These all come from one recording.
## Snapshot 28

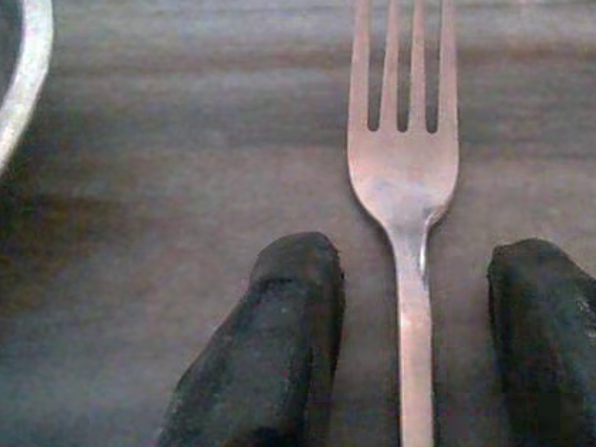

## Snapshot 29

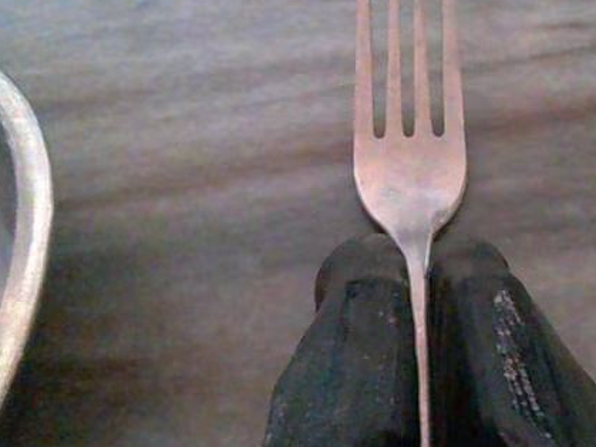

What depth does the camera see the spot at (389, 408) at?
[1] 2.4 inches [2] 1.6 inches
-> 1
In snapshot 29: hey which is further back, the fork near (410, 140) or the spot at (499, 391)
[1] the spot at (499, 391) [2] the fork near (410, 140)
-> 2
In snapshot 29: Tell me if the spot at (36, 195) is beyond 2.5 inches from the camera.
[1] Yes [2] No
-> 1
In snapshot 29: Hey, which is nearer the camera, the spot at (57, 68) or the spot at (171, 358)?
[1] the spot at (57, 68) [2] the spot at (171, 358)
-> 2
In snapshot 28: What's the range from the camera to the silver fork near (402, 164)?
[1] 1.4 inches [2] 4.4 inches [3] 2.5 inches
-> 2
